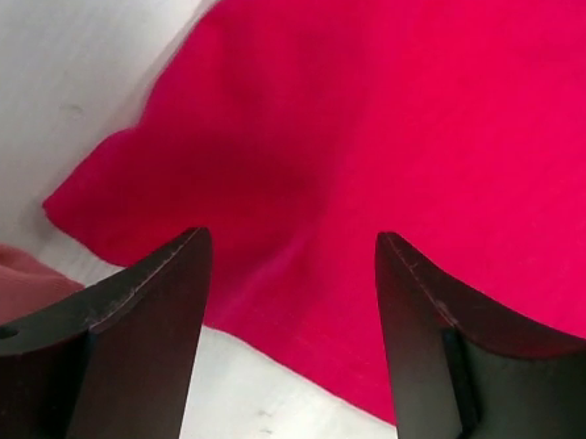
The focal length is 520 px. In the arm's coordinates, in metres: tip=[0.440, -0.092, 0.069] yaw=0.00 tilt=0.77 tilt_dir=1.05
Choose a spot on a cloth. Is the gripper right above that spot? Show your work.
Cloth: pixel (477, 59)
Where the gripper would land: (249, 207)
Gap right in the image ≈ 0.094 m
Gap up in the image ≈ 0.052 m
Image right, in the arm's axes = (cos(yaw), sin(yaw)) = (cos(0.00), sin(0.00)) = (1.000, 0.000)
Image up, in the arm's axes = (-sin(yaw), cos(yaw)) = (0.000, 1.000)
Move = gap right × image right + gap up × image up = 0.094 × (1.000, 0.000) + 0.052 × (0.000, 1.000) = (0.094, 0.052) m
Goal = tip + move = (0.440, -0.092) + (0.094, 0.052) = (0.534, -0.040) m
Distance to move = √(0.094² + 0.052²) = 0.107 m
Lined up (within 0.02 m)? 0.107 ≥ 0.02, so no
